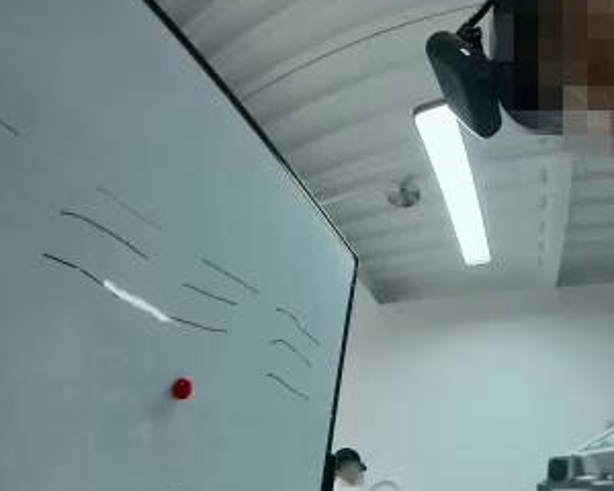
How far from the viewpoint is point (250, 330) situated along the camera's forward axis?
0.56m

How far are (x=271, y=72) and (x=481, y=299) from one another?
2588 mm

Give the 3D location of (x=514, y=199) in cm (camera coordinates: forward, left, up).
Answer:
(204.9, -151.0, 42.4)

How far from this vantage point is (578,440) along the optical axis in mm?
1494

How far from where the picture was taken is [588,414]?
1.57m

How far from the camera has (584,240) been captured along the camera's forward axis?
2.12 m

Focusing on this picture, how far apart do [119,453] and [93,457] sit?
0.116 feet

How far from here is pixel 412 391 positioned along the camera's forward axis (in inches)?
96.13

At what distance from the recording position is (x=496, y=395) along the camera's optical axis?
2060 millimetres

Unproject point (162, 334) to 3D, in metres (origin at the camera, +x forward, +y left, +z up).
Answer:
(0.423, 0.210, -0.117)

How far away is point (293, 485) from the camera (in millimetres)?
520

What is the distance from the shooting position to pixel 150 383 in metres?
0.38

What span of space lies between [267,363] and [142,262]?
11.61 inches

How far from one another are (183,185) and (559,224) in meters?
2.60

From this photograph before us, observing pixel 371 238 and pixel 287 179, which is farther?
pixel 371 238

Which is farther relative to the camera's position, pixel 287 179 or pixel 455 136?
pixel 455 136

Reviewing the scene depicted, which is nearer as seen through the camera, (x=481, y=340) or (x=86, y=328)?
(x=86, y=328)

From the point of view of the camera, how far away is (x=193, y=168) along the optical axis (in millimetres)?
553

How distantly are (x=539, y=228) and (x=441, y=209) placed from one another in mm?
861

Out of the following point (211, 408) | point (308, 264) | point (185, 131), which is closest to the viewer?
point (211, 408)

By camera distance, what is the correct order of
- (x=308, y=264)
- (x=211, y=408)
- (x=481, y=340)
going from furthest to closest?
1. (x=481, y=340)
2. (x=308, y=264)
3. (x=211, y=408)

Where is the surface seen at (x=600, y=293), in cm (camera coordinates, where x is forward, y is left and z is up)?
(210.4, -270.5, -26.8)

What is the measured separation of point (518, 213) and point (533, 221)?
16.4 cm
